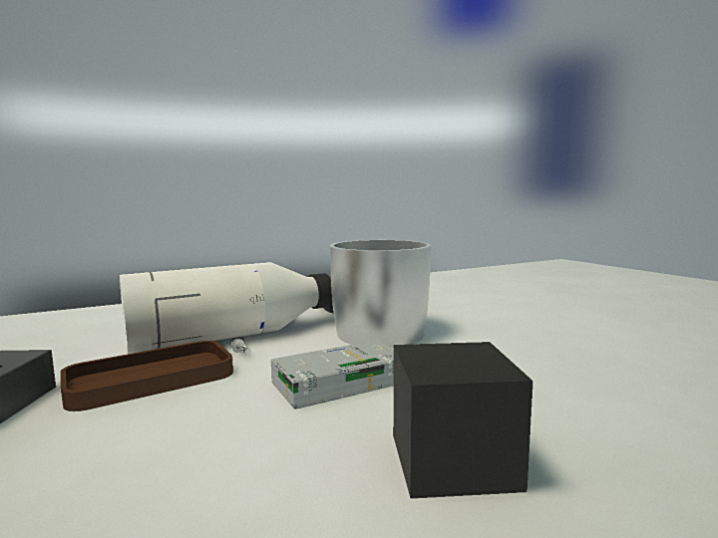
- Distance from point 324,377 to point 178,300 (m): 0.134
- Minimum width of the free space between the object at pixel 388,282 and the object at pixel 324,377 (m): 0.026
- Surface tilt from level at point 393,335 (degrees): 82
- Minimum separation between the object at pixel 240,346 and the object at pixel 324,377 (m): 0.050
